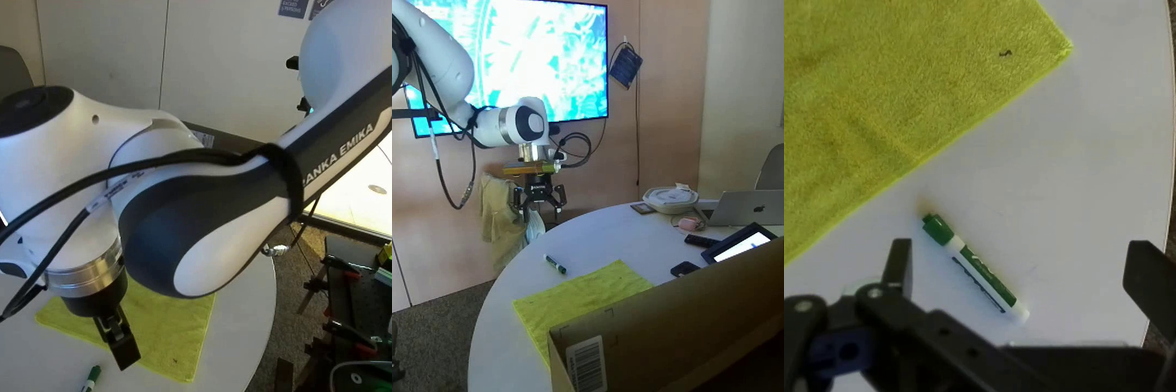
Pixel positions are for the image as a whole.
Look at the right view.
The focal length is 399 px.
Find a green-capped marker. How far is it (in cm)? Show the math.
Position in the image: (980, 273)
Edges: (924, 215), (1022, 319)
Size in pixels = sqrt((1022 - 924)**2 + (319 - 215)**2) = 143 px
Actual size ~ 12.5 cm
Distance = focal length * actual size / size in pixels = 399 * 12.5 / 143 = 34.9 cm
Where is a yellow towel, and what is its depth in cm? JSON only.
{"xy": [812, 120], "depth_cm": 34.3}
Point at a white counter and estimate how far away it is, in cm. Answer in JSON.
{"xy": [1085, 158], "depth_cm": 33.6}
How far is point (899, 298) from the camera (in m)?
0.113
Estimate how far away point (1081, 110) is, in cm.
33.2
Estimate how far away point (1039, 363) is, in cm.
8.9
